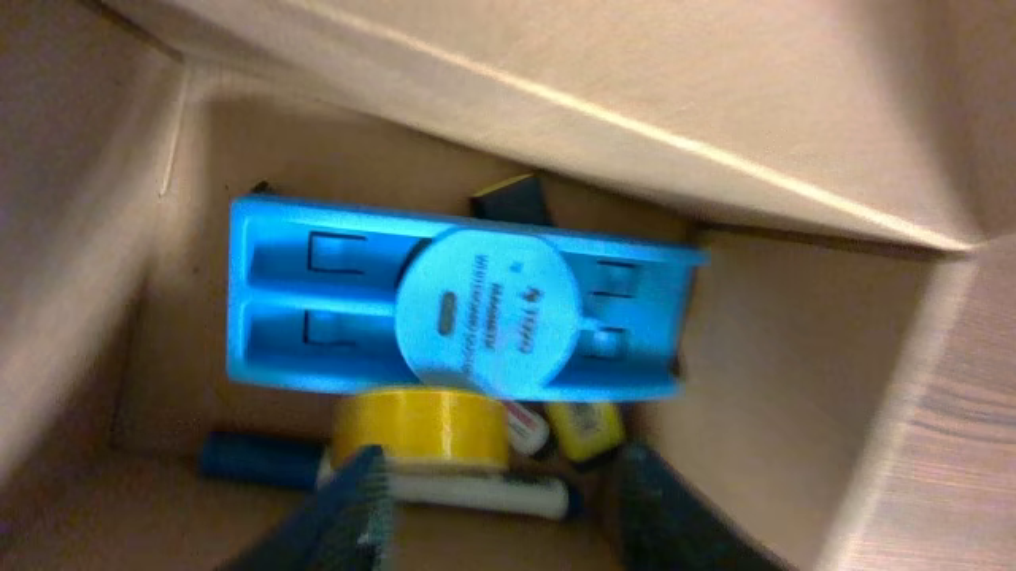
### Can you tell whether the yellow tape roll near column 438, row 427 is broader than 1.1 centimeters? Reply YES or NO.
YES

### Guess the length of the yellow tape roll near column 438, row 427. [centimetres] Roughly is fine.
About 5 centimeters

